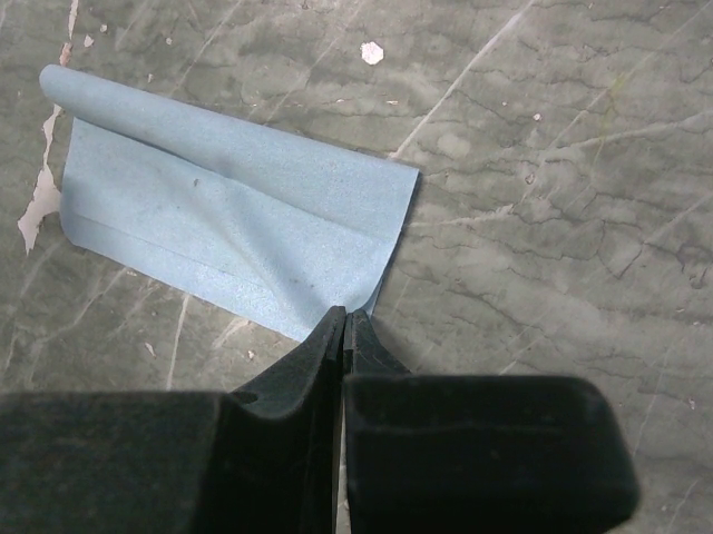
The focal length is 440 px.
Query: What's the camera's distance to point (39, 38)? In centimetres, please. Tell me briefly.
Result: The camera is separated from point (39, 38) by 17.0 cm.
Query: Which sits in front relative to the camera, point (530, 159) or point (100, 198)? Use a full sentence.
Result: Of point (530, 159) and point (100, 198), the shallower in depth is point (530, 159).
Query: What is the depth value of point (491, 292)? In centimetres, please. Tell me briefly.
Result: Point (491, 292) has a depth from the camera of 14.1 cm.
Query: Tell me how far into the scene point (531, 35) sits, measured from the camera. In centimetres, please. Tell me briefly.
Result: The scene depth at point (531, 35) is 12.8 cm.
Query: Please verify whether the lens is less than 5 cm from point (691, 39).
Result: nope
